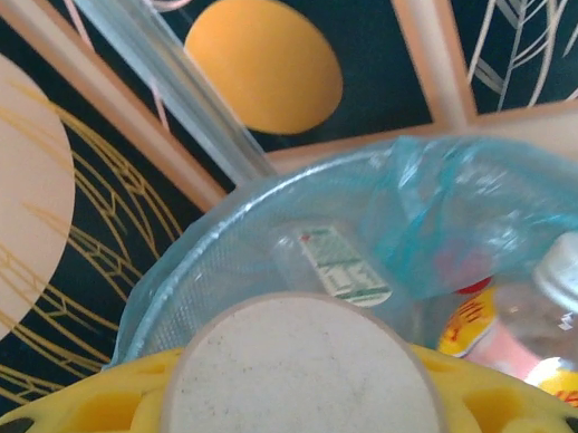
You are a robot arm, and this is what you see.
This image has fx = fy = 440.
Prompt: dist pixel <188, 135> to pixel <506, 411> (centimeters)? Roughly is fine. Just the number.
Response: 48

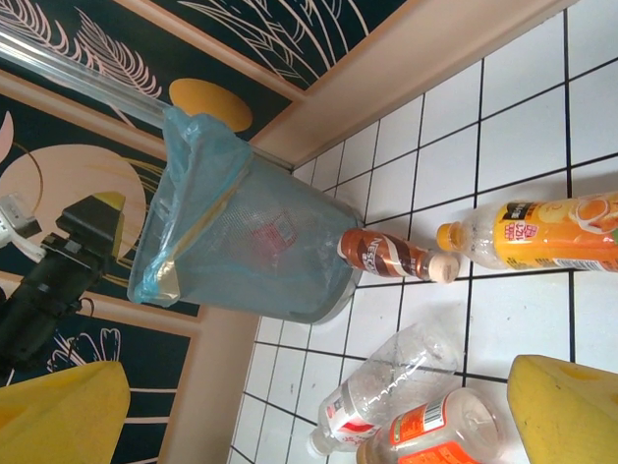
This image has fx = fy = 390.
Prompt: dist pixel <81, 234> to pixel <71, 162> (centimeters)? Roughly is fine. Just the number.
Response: 40

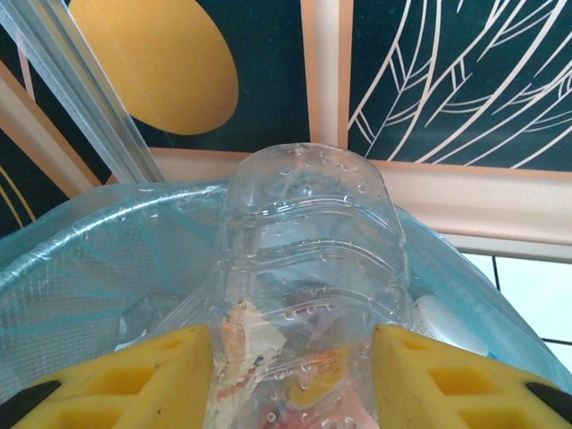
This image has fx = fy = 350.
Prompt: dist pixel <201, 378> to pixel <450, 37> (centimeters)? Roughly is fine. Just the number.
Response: 31

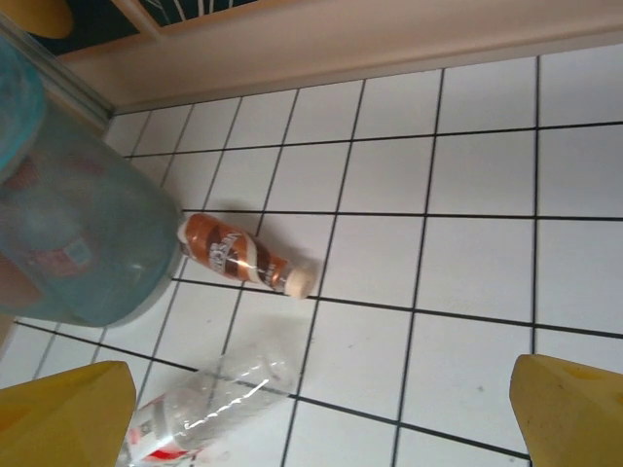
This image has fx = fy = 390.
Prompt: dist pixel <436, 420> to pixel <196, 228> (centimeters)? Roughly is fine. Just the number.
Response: 31

